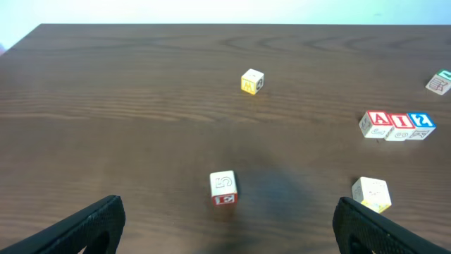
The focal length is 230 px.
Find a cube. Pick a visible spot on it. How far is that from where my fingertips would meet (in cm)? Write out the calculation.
Where the fingertips would meet: pixel (225, 208), depth ~ 9.5 cm
Cube: pixel (223, 183), depth ~ 27.7 cm
Forward = object depth - fingertip depth = 27.7 - 9.5 = 18.2 cm
Right of the fingertips ~ -0.4 cm
Down from the fingertips ~ 3.4 cm
Distance = sqrt(forward**2 + right**2 + down**2) = sqrt(18.2**2 + (-0.4)**2 + 3.4**2) = 18.5 cm
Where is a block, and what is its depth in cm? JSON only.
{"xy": [370, 189], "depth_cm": 27.0}
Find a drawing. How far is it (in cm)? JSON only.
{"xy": [437, 84], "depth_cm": 41.1}
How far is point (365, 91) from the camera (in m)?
0.425
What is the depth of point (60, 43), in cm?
55.9
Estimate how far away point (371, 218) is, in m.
0.073
